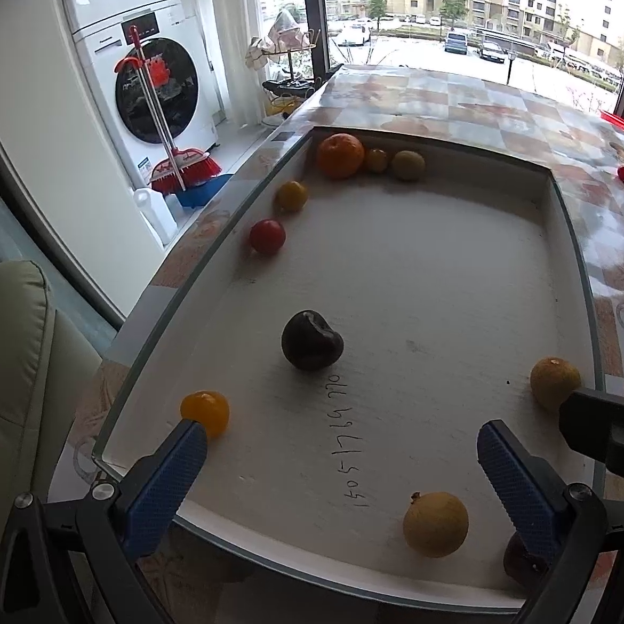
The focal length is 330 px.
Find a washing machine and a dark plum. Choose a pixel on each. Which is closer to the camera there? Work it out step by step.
Washing machine: pixel (181, 82), depth ≈ 101.7 cm
Dark plum: pixel (312, 341), depth ≈ 14.4 cm
Comparison: 14.4 < 101.7
Answer: dark plum
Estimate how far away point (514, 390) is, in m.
0.147
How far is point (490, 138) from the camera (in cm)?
30.1
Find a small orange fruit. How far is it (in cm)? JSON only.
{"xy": [205, 413], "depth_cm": 13.1}
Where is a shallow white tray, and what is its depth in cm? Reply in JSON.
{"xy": [445, 261], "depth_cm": 19.6}
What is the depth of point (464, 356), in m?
0.159
